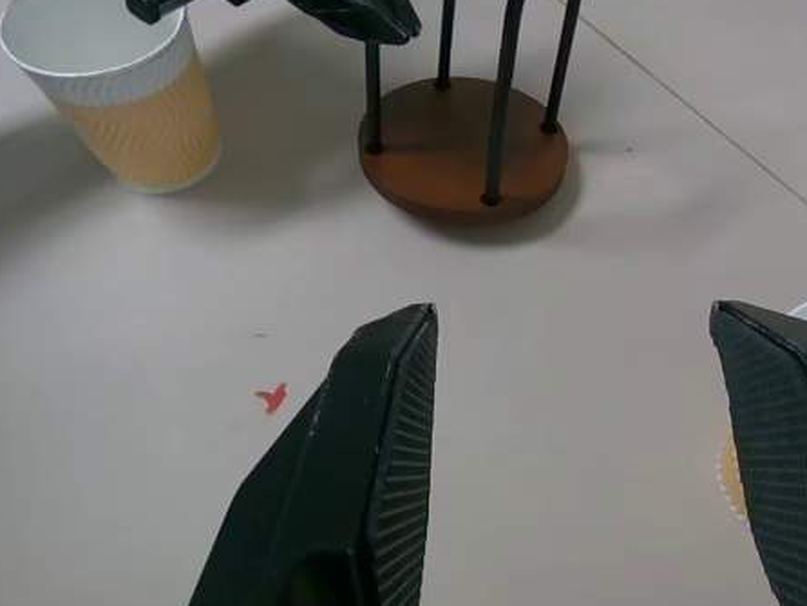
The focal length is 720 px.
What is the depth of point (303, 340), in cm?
30.7
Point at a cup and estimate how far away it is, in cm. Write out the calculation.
Location: (123, 78)
Edge pixels: (70, 121), (186, 19)
Size in pixels = sqrt((186 - 70)**2 + (121 - 19)**2) = 154 px
Real size ~ 6.6 cm
Depth = focal length * real size / size in pixels = 720 * 6.6 / 154 = 30.9 cm
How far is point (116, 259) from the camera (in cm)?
32.5
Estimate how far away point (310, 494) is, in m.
0.064
